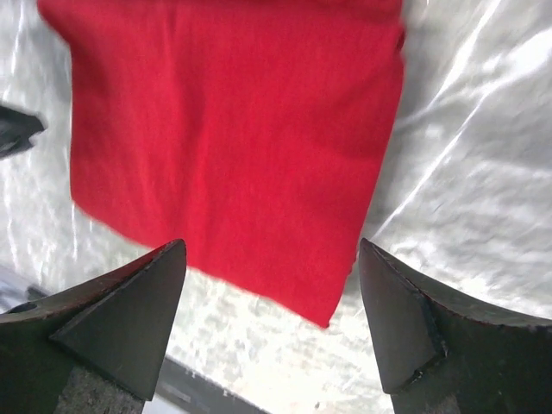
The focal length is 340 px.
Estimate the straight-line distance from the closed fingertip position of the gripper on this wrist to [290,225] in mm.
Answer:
71

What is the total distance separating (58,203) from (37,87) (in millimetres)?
149

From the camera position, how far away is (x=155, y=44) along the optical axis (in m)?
0.200

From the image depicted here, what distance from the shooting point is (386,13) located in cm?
15.6

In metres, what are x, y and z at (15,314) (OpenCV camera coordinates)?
(-0.055, 0.022, 0.069)

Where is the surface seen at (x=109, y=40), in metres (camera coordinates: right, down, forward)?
(-0.113, -0.107, 0.218)

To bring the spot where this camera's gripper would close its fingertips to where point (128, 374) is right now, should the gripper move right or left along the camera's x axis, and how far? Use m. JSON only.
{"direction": "left", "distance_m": 0.038}

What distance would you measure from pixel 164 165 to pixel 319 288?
0.458ft

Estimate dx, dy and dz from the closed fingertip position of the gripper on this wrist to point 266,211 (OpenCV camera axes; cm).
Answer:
(-0.6, -1.4, 7.3)

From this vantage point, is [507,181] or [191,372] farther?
[191,372]

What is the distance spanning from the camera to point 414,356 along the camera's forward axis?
0.084 meters

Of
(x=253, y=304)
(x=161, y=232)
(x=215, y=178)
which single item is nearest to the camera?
(x=215, y=178)

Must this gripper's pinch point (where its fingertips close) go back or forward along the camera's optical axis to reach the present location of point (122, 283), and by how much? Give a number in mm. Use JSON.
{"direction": "back", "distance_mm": 55}

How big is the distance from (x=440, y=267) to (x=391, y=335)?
5.59 inches

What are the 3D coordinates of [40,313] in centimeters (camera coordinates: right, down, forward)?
(-5.0, 2.2, 6.9)

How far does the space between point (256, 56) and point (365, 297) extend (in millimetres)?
131

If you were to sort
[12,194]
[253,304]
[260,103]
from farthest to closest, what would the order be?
[12,194] > [253,304] > [260,103]

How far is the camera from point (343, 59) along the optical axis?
0.162 metres

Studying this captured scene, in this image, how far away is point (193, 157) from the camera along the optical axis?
228 mm

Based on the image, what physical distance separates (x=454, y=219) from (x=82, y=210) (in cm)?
30.7

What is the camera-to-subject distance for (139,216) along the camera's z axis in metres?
0.280

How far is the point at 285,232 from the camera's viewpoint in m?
0.223

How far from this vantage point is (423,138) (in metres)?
0.192

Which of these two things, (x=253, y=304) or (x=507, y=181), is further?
(x=253, y=304)

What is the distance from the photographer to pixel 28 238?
503 millimetres

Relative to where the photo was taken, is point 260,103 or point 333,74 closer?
point 333,74

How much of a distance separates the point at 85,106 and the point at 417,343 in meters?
0.283
